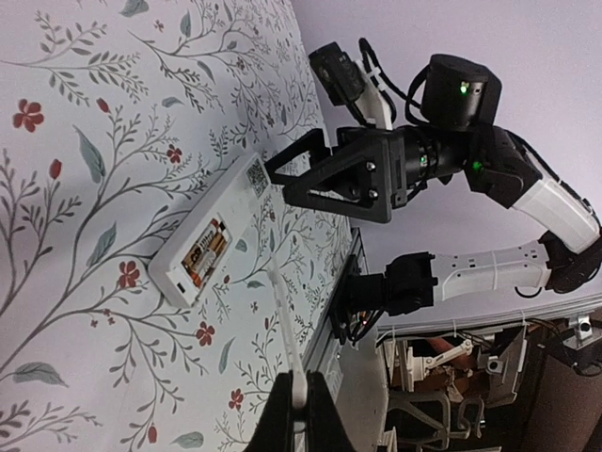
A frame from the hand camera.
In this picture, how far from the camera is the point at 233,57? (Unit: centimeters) 29.6
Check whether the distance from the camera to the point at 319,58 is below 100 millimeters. No
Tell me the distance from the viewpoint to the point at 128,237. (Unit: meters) 0.157
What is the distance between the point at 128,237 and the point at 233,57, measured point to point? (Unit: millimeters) 225
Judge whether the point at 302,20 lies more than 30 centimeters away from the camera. Yes
